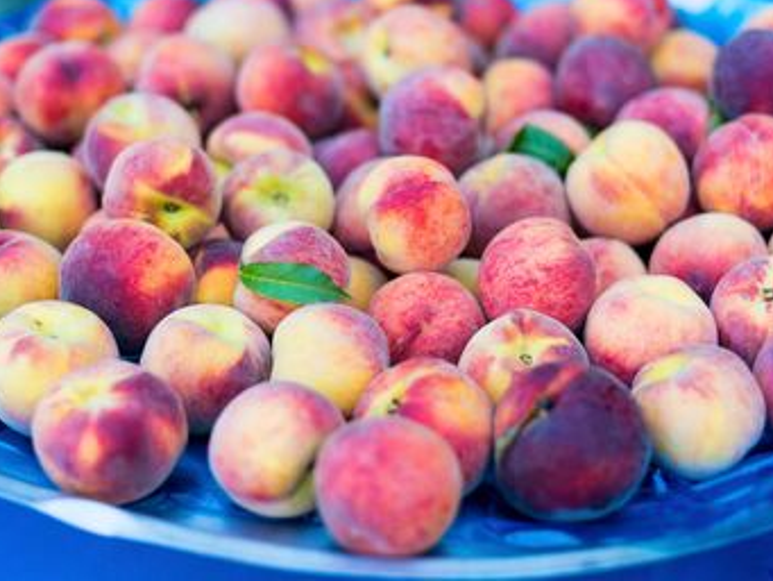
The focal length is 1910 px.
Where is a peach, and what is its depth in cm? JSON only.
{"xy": [567, 443], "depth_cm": 79.3}
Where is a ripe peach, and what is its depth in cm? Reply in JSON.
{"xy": [109, 432], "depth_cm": 80.9}
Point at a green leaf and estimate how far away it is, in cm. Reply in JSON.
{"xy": [291, 282], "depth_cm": 91.4}
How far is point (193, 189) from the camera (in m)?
0.970
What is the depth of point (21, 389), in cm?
85.7
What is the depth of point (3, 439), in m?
0.878
